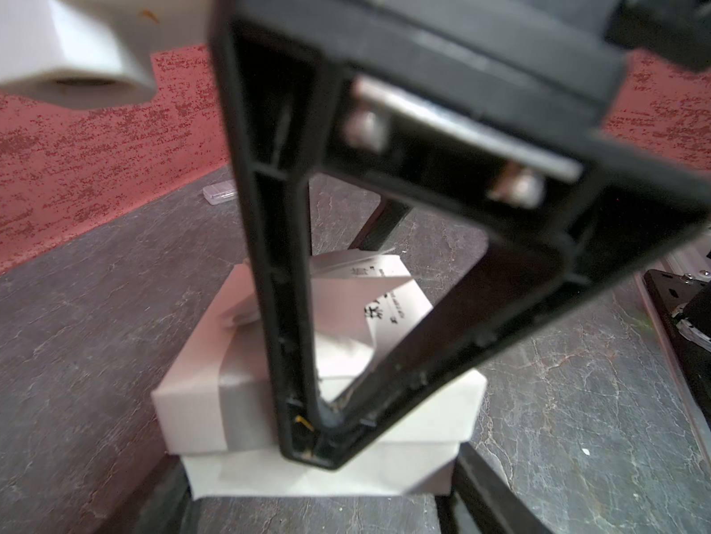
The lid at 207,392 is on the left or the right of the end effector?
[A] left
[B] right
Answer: [A] left
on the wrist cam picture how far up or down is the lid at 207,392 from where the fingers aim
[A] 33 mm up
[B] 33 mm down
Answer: [A] 33 mm up
